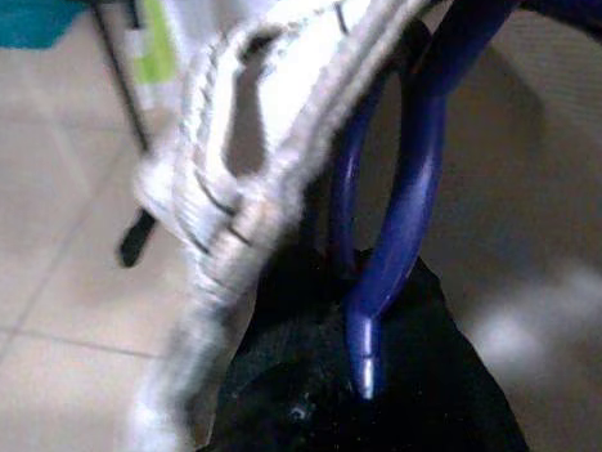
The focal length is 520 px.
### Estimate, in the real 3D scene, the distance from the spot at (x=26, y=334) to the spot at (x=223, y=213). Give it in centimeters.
It comes to 94.7 centimeters.

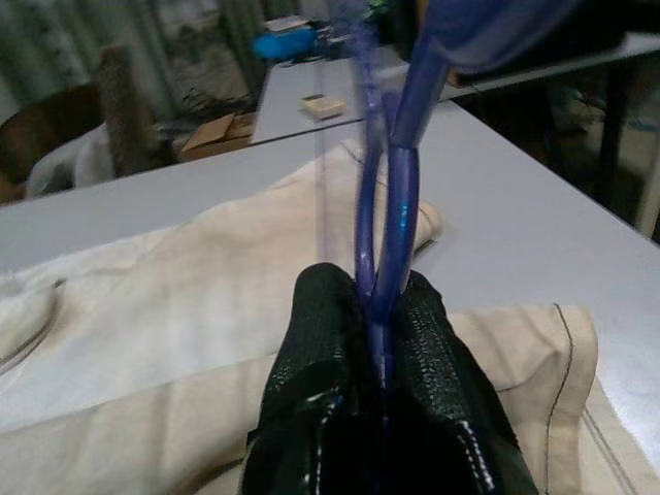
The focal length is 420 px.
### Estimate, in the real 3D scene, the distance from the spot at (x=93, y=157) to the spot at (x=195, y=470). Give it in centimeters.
It comes to 131.9 centimeters.

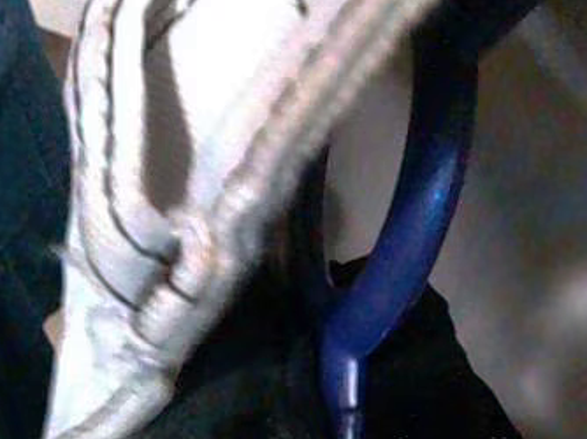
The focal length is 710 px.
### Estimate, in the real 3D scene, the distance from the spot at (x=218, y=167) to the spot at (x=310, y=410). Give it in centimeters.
It comes to 2.3 centimeters.

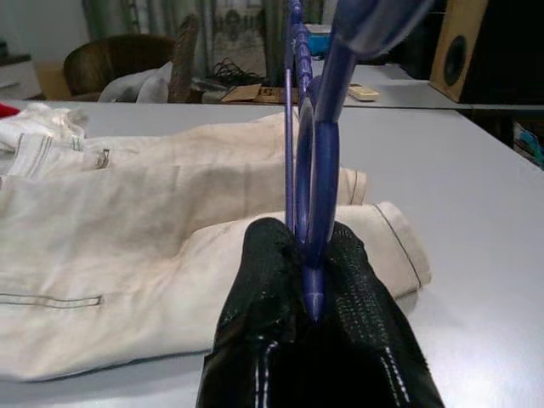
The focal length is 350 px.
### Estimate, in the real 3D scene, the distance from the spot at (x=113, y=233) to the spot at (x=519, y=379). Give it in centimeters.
It comes to 32.6 centimeters.

